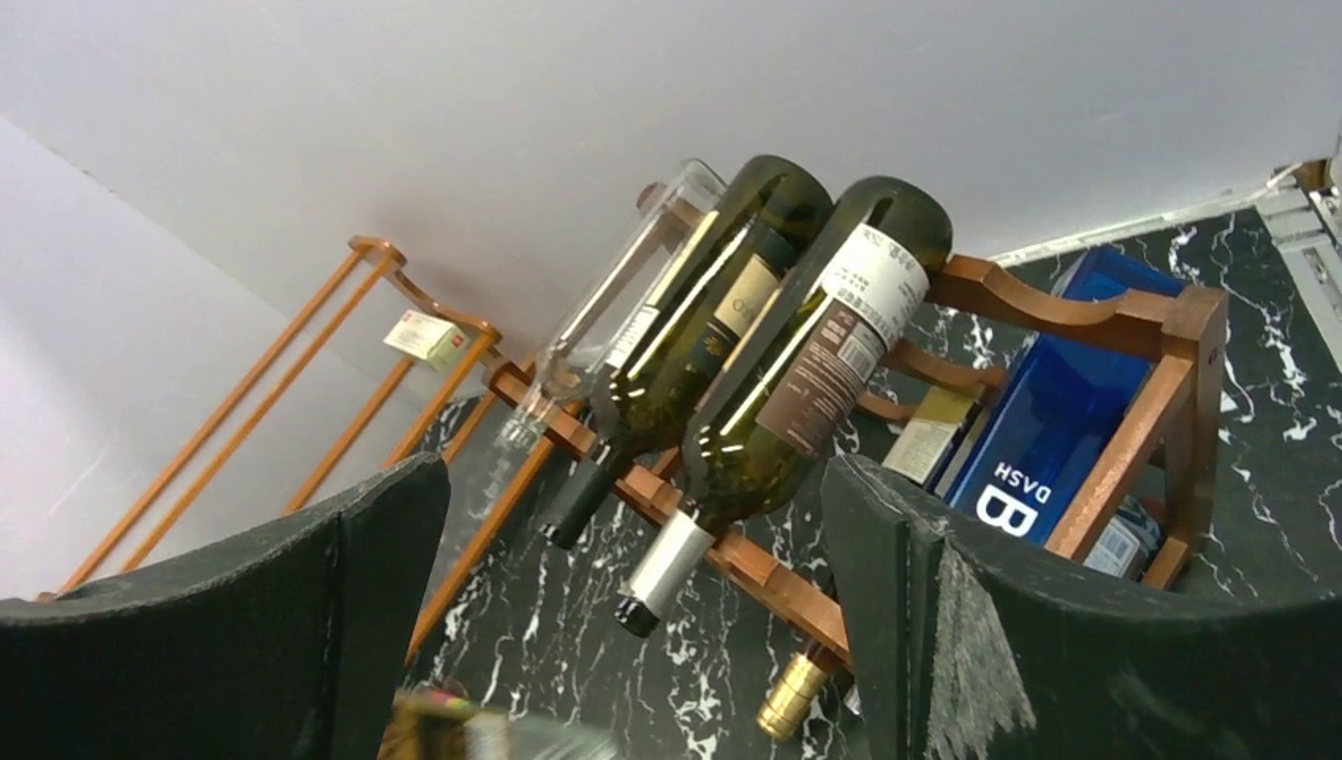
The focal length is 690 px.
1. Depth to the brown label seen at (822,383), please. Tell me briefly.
From the lens, the brown label seen at (822,383) is about 0.363 m away.
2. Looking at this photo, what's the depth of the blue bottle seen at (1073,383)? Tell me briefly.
The estimated depth of the blue bottle seen at (1073,383) from the camera is 0.392 m.
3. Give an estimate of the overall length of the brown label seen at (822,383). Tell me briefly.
Tip to tip, the brown label seen at (822,383) measures about 0.075 m.
